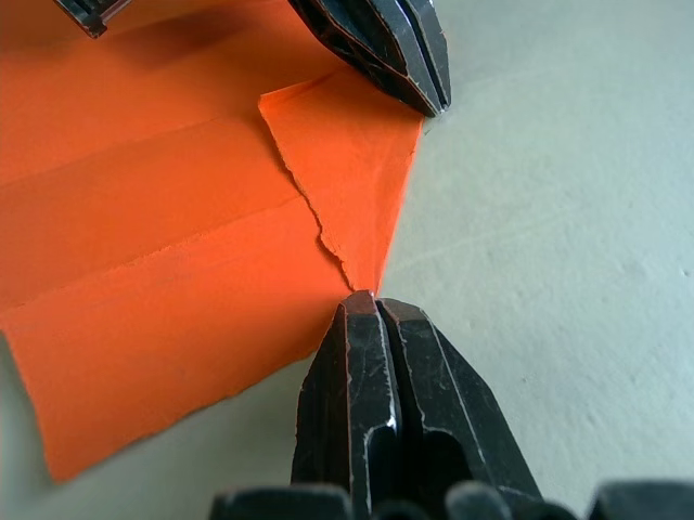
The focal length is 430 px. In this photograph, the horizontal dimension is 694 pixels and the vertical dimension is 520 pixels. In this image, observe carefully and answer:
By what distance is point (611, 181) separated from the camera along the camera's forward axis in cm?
12.4

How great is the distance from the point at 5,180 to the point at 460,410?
0.487 feet

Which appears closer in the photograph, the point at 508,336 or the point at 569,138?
the point at 508,336

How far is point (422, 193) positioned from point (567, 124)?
5.5 cm

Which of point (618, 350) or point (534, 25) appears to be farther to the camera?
point (534, 25)

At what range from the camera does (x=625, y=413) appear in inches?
3.66

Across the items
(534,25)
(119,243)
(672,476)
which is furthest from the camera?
(534,25)

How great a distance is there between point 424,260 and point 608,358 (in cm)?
4.9

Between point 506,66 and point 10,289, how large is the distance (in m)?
0.163

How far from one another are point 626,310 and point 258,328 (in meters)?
0.092

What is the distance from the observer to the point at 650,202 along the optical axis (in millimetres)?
120

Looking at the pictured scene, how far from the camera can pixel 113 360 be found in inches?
3.92

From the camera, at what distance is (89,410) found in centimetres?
9.7

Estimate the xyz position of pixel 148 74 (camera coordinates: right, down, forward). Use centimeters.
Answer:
(-7.0, -6.4, 14.6)

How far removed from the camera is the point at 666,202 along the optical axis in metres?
0.120

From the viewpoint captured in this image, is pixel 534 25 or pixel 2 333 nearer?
pixel 2 333

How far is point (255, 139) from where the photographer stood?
134 mm

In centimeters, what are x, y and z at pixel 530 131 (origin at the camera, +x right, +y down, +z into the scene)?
(5.8, -3.9, 13.3)

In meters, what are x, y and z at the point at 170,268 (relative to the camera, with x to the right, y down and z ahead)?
(-0.046, 0.003, 0.109)

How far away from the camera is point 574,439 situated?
9.1 cm

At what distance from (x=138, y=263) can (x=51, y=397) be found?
0.119ft

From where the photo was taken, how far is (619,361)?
3.88 inches

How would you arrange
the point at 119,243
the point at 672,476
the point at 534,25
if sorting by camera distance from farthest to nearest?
the point at 534,25 → the point at 119,243 → the point at 672,476
